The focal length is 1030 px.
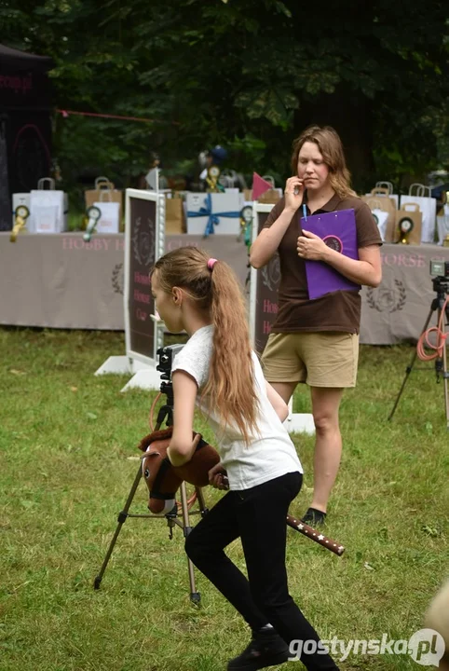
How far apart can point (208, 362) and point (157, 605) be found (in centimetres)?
154

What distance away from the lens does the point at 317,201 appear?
4926mm

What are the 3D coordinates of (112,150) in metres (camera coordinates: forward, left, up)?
(16.14, 1.76, 2.90)

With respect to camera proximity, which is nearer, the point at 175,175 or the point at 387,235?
the point at 387,235

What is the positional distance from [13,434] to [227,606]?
2.95 metres

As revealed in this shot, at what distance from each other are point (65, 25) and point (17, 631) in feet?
28.0

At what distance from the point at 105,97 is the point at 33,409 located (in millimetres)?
7345

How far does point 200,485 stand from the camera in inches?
131

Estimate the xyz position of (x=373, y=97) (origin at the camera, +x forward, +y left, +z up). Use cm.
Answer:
(953, -137, 220)

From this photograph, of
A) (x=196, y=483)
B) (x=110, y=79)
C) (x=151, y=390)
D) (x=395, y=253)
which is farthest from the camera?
(x=110, y=79)

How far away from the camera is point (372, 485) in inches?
229

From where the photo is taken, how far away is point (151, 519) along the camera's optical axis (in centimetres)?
527

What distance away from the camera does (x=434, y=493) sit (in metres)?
5.59

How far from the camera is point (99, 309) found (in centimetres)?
1048

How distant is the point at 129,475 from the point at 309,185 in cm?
210

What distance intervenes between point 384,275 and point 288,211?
496 cm

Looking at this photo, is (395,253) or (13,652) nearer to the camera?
(13,652)

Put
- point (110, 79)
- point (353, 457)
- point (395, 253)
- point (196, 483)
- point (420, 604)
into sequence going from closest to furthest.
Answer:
point (196, 483) < point (420, 604) < point (353, 457) < point (395, 253) < point (110, 79)

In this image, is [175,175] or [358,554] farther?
[175,175]

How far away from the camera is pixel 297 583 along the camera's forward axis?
4.43m

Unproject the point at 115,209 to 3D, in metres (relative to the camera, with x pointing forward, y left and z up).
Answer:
(10.42, 1.11, 1.28)

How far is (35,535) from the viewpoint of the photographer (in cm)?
502

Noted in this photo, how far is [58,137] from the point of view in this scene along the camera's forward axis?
45.8 ft
